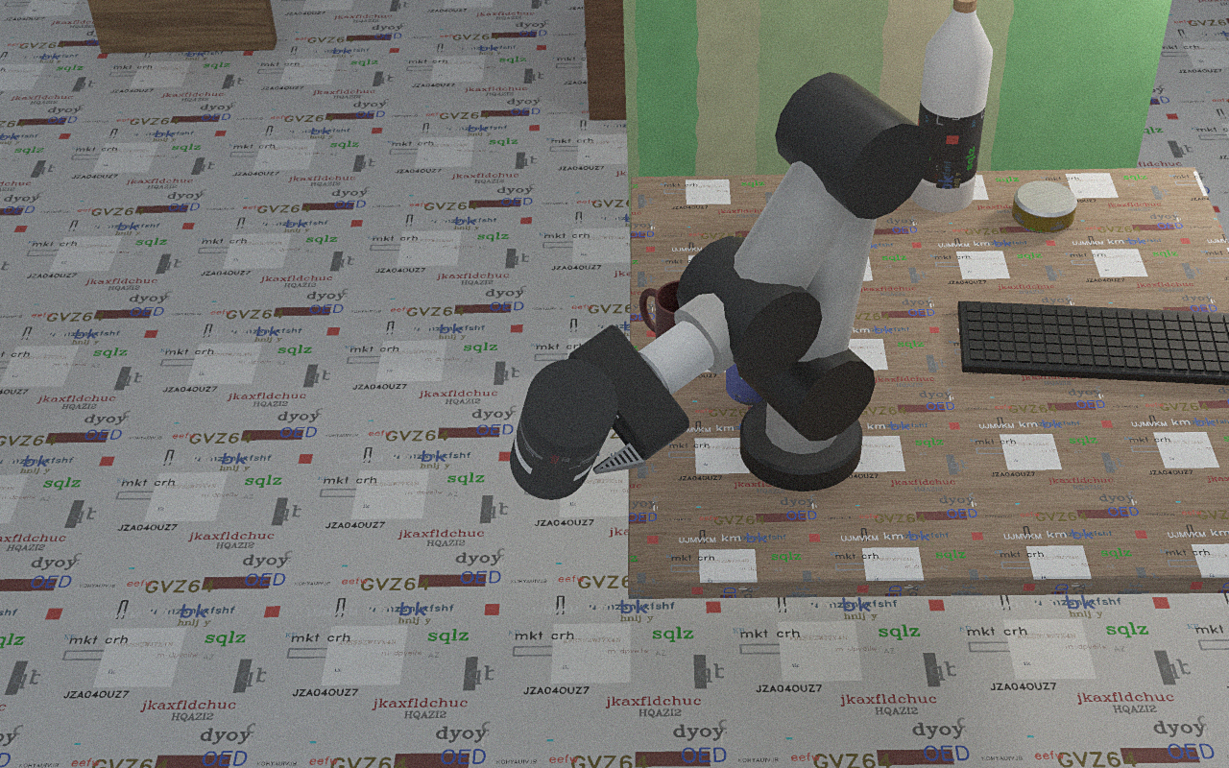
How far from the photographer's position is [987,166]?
273.5 cm

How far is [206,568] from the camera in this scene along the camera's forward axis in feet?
8.999

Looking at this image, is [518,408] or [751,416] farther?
[518,408]

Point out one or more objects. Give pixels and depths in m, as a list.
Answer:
- bottle (562, 428): 1.581 m

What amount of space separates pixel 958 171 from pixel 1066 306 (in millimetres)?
263

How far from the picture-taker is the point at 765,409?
198.5cm

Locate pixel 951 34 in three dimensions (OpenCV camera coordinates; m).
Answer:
(0.440, -0.457, 2.177)

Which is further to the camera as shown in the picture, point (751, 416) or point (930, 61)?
point (930, 61)

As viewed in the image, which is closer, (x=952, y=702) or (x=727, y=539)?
(x=727, y=539)

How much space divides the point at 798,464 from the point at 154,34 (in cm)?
261.9

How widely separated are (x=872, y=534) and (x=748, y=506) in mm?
144

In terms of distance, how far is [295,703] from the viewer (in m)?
2.529

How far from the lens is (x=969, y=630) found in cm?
259.9

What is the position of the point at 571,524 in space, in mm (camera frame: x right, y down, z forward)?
(-72, 236, 2795)

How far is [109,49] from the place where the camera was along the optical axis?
4.010 metres

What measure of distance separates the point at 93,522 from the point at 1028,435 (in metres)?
1.626

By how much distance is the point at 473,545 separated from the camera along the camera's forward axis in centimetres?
276.5

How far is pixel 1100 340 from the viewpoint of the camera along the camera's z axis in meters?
2.091
